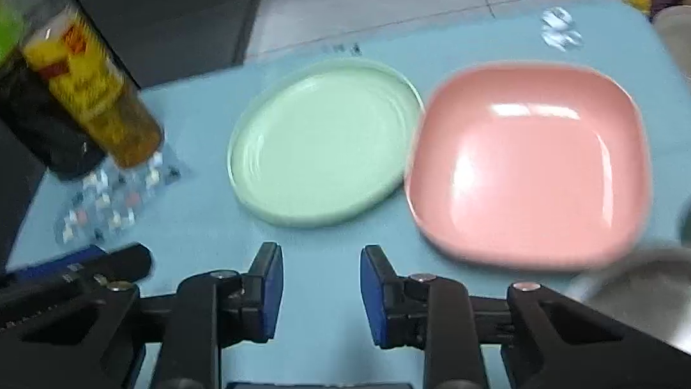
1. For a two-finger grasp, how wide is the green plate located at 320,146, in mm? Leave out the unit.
146
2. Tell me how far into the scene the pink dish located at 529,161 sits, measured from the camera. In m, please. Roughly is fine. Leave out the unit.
0.28
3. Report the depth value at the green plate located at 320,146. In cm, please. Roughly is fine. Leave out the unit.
34
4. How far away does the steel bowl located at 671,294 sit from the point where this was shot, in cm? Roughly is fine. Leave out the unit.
19
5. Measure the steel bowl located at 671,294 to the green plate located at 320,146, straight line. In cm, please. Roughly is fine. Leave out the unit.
25
